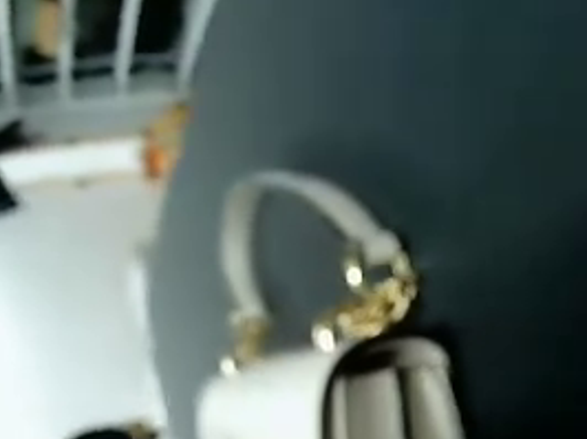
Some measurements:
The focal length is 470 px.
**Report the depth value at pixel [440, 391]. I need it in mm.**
137 millimetres.

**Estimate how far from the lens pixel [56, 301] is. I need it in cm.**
261.4 centimetres.

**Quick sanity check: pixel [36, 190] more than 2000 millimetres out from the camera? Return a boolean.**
True

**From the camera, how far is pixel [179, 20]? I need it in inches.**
139.6 inches.

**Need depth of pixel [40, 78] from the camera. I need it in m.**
3.453 metres.

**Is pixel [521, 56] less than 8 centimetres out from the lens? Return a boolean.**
False

